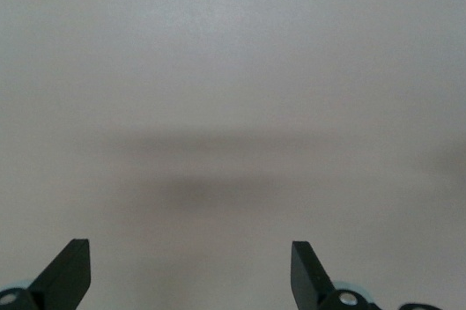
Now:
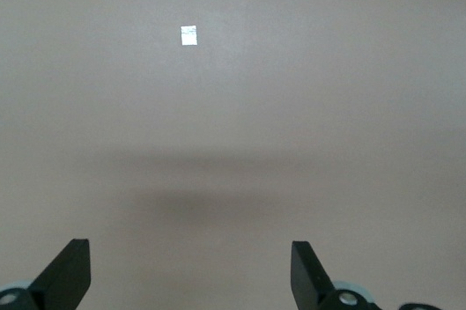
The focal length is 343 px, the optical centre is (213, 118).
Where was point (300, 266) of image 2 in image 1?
on the gripper
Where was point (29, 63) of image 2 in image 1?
[9, 17]
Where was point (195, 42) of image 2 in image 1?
out of view
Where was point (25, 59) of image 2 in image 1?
[5, 12]
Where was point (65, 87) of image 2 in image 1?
[50, 43]
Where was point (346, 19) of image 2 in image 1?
out of view
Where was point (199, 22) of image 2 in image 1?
out of view
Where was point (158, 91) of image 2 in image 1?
[151, 44]
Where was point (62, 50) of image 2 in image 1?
[45, 1]
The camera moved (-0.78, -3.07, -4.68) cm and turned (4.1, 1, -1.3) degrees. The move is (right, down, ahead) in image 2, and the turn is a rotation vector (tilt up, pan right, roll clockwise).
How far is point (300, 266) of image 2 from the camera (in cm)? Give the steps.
Match in image 1: it moves with the camera, so can't triangulate
Depth by eye ~ 13.4 cm
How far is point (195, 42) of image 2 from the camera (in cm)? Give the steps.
Match in image 1: out of view, so can't triangulate
Depth by eye ~ 54.5 cm
